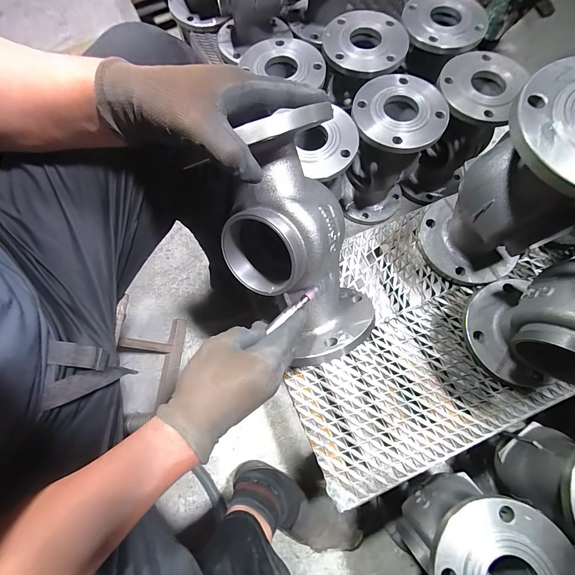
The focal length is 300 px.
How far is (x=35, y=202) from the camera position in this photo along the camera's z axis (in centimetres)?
33.7

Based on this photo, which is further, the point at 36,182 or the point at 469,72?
the point at 469,72

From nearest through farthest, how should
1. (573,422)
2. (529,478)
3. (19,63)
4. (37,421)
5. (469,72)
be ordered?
(19,63), (37,421), (529,478), (573,422), (469,72)

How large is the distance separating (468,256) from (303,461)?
52.4 cm

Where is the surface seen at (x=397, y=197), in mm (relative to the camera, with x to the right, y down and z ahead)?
(298, -242, 809)

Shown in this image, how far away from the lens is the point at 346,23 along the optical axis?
64.5cm

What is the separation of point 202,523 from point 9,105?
72.7cm

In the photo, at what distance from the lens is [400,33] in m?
0.635

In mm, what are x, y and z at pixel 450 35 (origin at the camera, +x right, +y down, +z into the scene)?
(344, -532, 633)

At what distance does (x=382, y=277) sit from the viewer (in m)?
0.552

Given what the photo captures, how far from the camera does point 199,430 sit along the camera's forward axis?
0.255 m

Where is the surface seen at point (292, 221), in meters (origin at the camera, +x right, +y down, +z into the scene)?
(0.005, -0.071, 0.323)

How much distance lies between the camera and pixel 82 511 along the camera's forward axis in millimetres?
223

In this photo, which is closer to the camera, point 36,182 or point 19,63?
point 19,63

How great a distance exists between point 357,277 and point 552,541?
0.419 metres

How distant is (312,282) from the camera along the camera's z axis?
0.368m

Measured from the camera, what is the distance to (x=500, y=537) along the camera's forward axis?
360mm

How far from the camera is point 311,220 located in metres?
0.326

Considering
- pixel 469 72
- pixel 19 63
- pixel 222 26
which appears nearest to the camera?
pixel 19 63

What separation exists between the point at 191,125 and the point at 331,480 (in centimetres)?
49.3

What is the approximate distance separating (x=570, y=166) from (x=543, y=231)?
107mm

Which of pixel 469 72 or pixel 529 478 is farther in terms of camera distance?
pixel 469 72

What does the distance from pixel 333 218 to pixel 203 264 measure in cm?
50.3
